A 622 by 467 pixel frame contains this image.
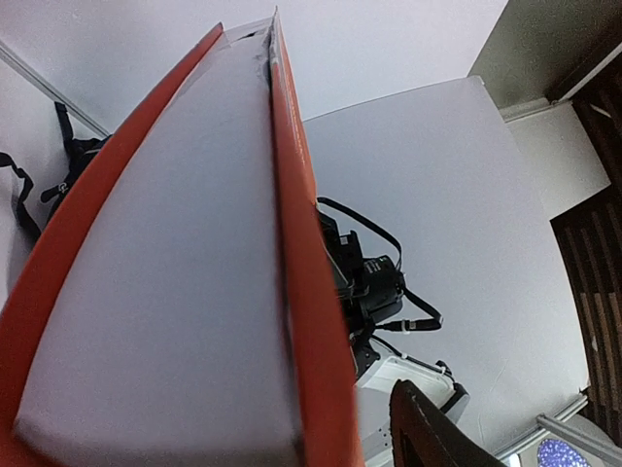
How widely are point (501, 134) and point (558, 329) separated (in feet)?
1.924

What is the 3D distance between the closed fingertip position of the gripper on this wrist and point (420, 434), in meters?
0.039

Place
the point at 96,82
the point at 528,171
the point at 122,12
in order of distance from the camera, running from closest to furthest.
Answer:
the point at 122,12
the point at 96,82
the point at 528,171

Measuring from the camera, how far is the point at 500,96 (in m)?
1.290

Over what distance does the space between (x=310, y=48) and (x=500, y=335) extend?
2.661ft

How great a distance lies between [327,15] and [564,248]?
2.214 meters

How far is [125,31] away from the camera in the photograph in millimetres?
371

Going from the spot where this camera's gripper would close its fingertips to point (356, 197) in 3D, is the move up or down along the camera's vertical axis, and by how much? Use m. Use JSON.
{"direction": "up", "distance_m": 0.124}

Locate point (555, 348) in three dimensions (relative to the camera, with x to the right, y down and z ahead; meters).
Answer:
(0.715, 0.342, 0.704)

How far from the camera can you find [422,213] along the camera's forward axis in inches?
31.19

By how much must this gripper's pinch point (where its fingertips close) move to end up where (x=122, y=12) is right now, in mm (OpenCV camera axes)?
(-244, -343, 244)

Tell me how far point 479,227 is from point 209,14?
0.772 meters

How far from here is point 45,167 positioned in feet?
1.062

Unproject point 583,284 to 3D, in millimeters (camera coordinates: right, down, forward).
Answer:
(1933, 392, 1686)

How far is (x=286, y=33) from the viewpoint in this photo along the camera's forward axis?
1.681 feet

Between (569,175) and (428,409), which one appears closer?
(428,409)

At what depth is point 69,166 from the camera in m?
0.380

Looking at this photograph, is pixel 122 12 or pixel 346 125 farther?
pixel 346 125

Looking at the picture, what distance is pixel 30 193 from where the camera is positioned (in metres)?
0.285

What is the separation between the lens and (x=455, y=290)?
0.753 m

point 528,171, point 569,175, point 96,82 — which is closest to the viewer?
point 96,82

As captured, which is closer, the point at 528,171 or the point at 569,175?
the point at 528,171

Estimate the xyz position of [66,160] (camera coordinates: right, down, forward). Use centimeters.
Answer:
(-33.1, -9.4, 37.7)

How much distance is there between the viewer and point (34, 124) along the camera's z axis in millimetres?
313

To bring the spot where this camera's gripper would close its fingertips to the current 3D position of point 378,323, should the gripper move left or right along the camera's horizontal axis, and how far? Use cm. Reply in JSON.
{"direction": "right", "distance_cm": 9.1}

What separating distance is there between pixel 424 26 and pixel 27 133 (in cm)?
73.6

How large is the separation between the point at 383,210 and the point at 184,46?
57.6 cm
